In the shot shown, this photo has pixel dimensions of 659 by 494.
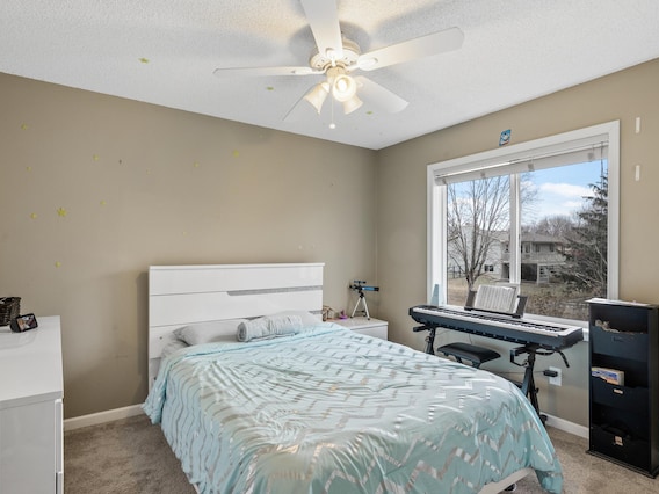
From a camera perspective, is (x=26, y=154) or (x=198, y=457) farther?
(x=26, y=154)

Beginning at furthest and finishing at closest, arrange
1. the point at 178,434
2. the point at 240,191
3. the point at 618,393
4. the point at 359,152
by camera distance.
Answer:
the point at 359,152, the point at 240,191, the point at 618,393, the point at 178,434

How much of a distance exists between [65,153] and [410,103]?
268 centimetres

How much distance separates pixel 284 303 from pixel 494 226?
2.10 m

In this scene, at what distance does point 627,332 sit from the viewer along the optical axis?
2.45 metres

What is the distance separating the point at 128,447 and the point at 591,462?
3.01 metres

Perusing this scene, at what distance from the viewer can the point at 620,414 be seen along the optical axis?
8.21 feet

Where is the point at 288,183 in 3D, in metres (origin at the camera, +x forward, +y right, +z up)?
(3.86, -0.42, 0.64)

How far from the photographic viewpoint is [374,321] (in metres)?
4.10

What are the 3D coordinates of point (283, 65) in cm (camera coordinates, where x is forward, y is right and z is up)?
(246, -30, 118)

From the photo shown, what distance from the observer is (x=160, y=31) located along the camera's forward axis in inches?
81.7

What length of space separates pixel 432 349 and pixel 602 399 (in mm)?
1300

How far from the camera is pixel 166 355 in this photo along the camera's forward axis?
279 centimetres

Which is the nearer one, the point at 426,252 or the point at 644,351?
the point at 644,351

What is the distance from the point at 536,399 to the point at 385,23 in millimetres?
2794

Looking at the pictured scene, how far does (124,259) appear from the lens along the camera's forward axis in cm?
297

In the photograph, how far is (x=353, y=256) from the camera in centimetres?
436

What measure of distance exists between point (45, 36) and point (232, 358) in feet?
7.20

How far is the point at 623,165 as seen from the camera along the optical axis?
2.67 meters

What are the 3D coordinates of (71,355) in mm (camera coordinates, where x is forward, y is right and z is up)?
(2747, -1917, -805)

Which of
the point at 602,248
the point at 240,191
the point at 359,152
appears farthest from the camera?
the point at 359,152

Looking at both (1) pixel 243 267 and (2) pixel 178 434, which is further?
(1) pixel 243 267

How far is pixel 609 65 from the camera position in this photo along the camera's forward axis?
2.58 m
